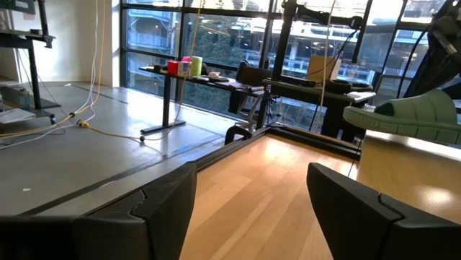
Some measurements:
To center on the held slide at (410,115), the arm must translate right.
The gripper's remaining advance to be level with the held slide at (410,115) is 27 centimeters.
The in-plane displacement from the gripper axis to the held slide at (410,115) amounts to 28 centimeters right and 5 centimeters down.
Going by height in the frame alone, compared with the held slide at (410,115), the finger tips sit lower.
